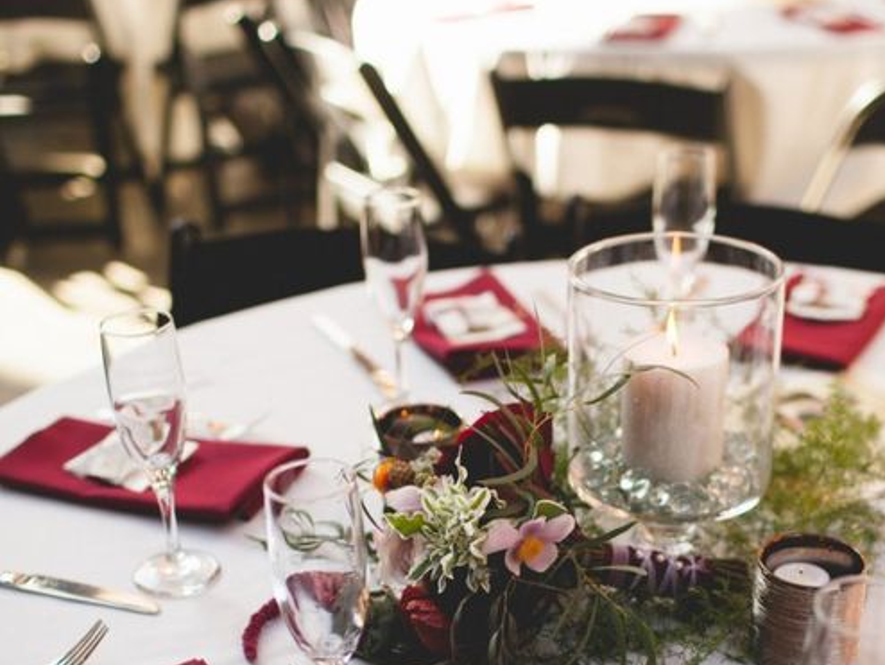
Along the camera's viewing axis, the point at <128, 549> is 4.7 ft out.
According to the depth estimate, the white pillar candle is 4.3 ft from the camera.
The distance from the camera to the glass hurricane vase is 4.3 ft.
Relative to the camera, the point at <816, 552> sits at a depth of 4.2 ft.
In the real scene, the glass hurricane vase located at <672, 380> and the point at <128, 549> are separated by 1.3 ft, point to point.
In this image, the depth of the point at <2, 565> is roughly 4.6 ft.
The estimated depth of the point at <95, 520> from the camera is 4.8 ft.
